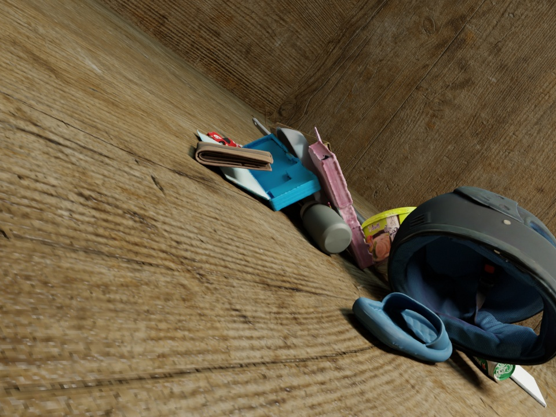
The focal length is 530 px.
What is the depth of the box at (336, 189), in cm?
97.8
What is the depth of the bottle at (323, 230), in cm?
89.0
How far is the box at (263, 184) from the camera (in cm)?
95.4
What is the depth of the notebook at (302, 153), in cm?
116.7
